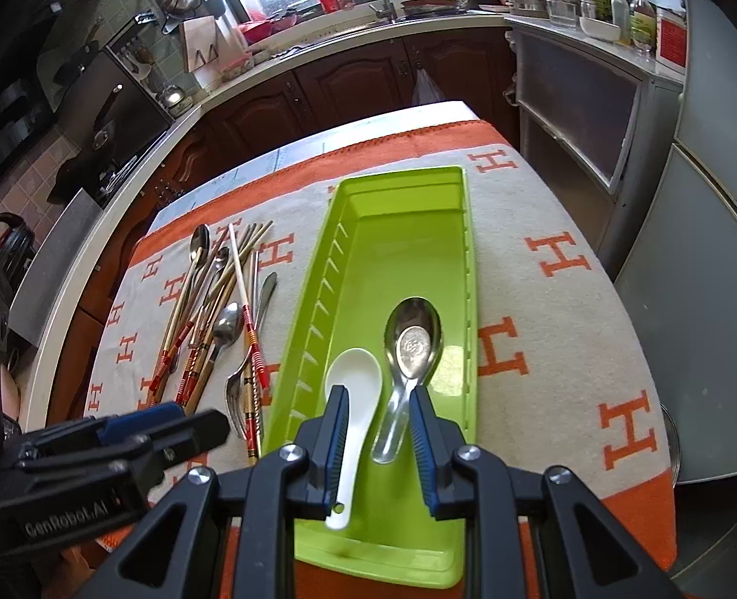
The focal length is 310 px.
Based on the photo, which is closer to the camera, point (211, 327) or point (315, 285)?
point (315, 285)

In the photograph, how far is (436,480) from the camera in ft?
0.230

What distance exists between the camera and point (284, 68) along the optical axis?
2.481ft

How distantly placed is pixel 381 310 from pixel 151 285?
376 millimetres

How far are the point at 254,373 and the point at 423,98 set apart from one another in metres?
1.002

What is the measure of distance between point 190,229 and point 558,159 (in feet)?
3.209

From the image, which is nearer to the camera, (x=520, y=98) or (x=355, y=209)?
(x=355, y=209)

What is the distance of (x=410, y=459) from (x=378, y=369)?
64mm

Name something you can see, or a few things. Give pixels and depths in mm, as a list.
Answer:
- lime green tray (402, 251): 265 mm
- fork (235, 391): 234 mm
- steel soup spoon (412, 346): 205 mm
- white ceramic spoon (355, 376): 205 mm

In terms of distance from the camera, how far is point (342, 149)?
40.9cm

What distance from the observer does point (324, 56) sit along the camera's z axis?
73.6cm

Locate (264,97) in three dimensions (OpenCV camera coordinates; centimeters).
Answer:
(-35.6, -68.9, 83.0)

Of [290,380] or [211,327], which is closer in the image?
[290,380]

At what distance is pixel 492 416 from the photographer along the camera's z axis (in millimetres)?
173

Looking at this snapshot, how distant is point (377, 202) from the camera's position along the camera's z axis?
28.8 centimetres

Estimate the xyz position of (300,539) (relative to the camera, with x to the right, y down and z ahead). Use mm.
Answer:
(-43, 145, 140)

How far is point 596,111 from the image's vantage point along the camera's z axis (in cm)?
45.3

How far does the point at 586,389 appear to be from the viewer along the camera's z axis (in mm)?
159
